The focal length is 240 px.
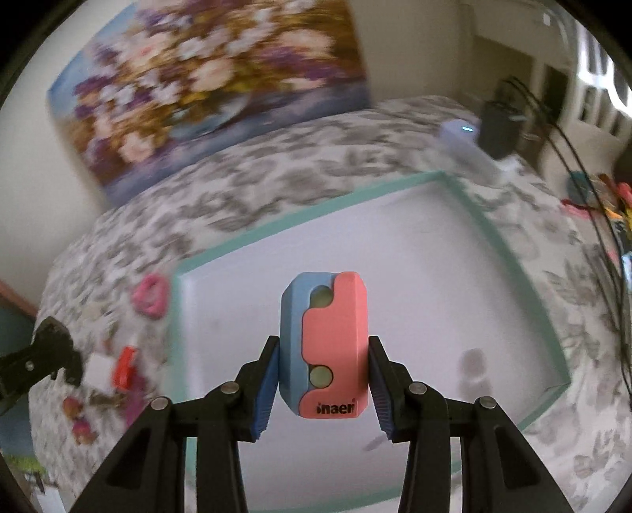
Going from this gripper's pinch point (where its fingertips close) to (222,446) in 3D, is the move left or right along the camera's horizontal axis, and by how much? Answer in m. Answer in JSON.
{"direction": "left", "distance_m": 0.027}

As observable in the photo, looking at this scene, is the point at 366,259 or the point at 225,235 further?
the point at 225,235

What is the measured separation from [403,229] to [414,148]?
5.76 inches

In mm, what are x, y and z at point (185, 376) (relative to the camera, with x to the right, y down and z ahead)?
(-117, 85, 174)

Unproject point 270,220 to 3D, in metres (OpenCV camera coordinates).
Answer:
(-0.053, -0.062, 0.254)

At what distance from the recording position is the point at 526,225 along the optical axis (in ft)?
0.62

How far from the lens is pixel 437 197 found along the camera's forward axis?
221 millimetres

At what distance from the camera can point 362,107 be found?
0.34m

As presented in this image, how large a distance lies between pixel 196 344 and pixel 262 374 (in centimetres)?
15.1

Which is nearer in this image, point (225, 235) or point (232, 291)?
point (232, 291)

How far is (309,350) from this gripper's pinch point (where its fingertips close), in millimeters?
26

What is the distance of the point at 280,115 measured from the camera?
34.3 centimetres

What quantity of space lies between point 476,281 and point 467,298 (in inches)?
0.75

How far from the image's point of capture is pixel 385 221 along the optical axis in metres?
0.22

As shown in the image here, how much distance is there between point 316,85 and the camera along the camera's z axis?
0.31 meters

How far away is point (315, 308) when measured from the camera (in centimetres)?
11.0

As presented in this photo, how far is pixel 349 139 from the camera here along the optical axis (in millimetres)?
303

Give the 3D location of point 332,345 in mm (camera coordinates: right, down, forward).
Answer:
(6, 30, 104)

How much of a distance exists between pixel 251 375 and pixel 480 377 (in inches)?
6.30

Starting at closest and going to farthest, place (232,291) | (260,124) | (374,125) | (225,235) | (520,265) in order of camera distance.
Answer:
1. (520,265)
2. (232,291)
3. (225,235)
4. (374,125)
5. (260,124)

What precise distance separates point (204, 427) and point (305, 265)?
17.0cm

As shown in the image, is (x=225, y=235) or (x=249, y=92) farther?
(x=249, y=92)

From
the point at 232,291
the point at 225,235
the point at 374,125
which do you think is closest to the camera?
the point at 232,291

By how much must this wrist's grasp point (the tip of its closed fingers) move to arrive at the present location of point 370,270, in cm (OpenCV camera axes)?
(4.1, -4.2, 7.1)

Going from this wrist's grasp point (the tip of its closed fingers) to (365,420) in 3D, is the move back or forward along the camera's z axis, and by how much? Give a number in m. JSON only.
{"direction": "forward", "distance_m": 0.018}

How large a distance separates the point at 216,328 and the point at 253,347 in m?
0.04

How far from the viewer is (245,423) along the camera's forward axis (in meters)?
0.06
